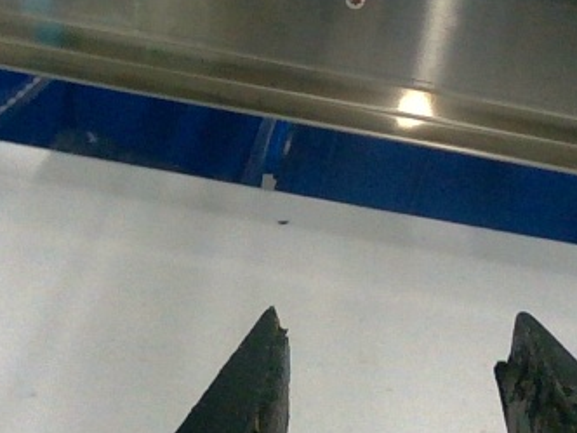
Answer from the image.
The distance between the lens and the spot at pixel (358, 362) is 0.368 m.
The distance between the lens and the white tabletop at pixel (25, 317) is 0.365 m.
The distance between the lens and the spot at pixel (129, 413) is 0.332 m.
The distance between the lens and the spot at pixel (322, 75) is 0.362 m.
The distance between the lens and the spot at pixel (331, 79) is 0.363 m.
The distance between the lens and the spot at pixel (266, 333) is 0.093 m.
